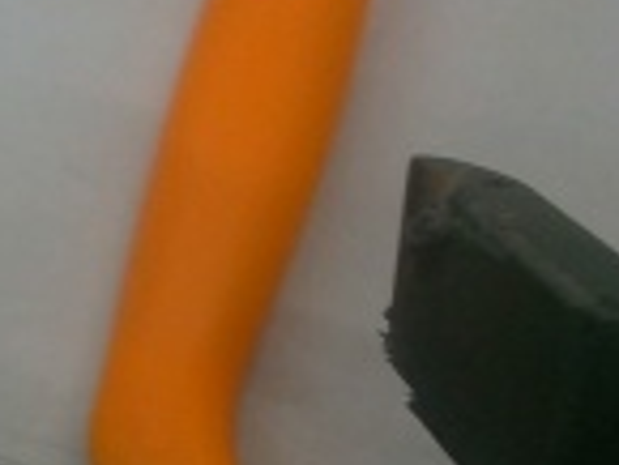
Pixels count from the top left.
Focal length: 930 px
(1) The spot at <424, 185> and the brush @ <228, 258>: which one is nearer to the camera?
Solution: The spot at <424, 185>
(2) The spot at <527, 322> and the spot at <147, 411>: which one is nearer to the camera?
Solution: The spot at <527, 322>
(3) From this vantage point, how far off is the spot at <113, 215>?
Solution: 14.4 centimeters
(4) I want to know how far the spot at <164, 236> is from the camera.
Solution: 13.0 centimeters
(5) I want to know how far the spot at <258, 113> is from the camera.
Solution: 13.6 centimeters
(6) Can you tell how far the spot at <322, 403> is from the camera?
Solution: 13.7 centimeters
(7) How far apart, point to point, are the brush @ <228, 258> and the spot at <113, 215>?
Solution: 2.5 centimeters
